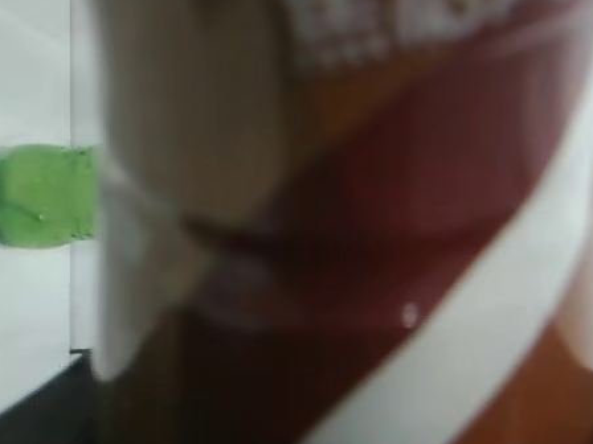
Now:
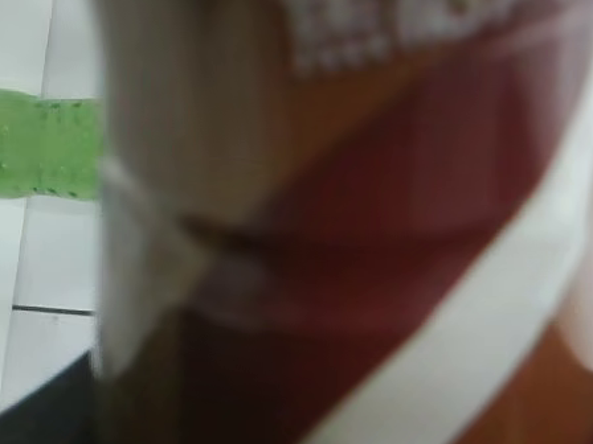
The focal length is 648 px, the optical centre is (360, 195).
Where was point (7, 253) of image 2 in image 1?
[56, 300]
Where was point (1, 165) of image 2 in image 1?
[39, 217]
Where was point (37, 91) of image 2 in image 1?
[66, 141]
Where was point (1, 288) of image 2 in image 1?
[51, 335]
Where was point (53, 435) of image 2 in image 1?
on the gripper
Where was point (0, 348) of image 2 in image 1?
hidden
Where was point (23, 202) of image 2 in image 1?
[67, 250]
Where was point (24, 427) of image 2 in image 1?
on the gripper
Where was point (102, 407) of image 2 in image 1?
on the gripper
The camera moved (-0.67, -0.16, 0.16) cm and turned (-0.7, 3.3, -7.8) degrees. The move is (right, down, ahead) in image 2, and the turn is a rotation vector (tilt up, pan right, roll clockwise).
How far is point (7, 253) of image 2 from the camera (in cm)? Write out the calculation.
Same point in image 1: (56, 300)
Lens distortion: small
Without the rotation = (56, 300) rotated by (0.7, -3.3, 7.8) degrees = (-2, 249)
Disparity in x = -2 - 7 = -9 px, too small to triangulate
Depth by eye ~ 40.3 cm
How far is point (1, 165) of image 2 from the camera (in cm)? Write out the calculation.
Same point in image 1: (39, 217)
Lens distortion: small
Without the rotation = (39, 217) rotated by (0.7, -3.3, 7.8) degrees = (-8, 162)
Disparity in x = -8 - 1 = -9 px, too small to triangulate
Depth by eye ~ 35.9 cm
